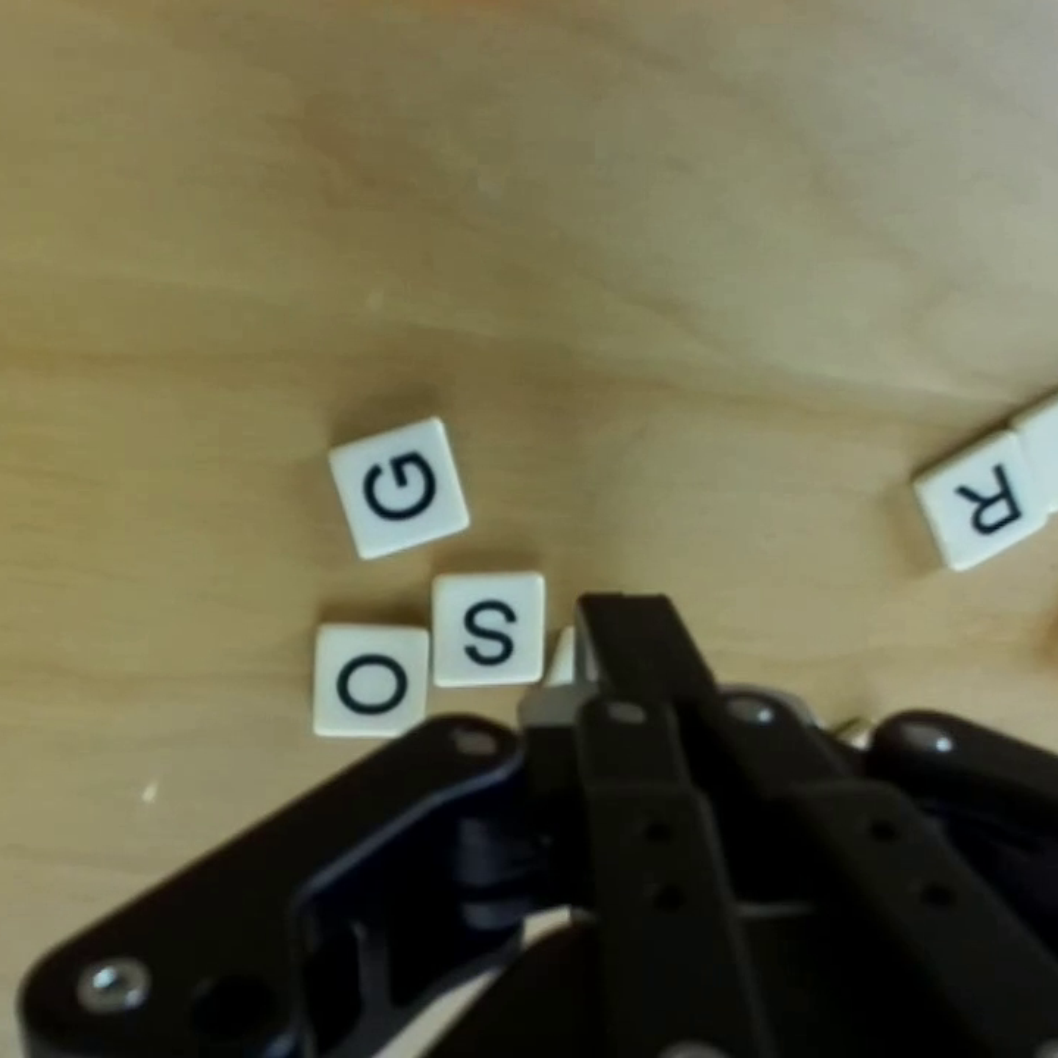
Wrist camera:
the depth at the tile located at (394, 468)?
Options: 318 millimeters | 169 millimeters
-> 169 millimeters
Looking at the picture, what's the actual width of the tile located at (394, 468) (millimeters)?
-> 19 millimeters
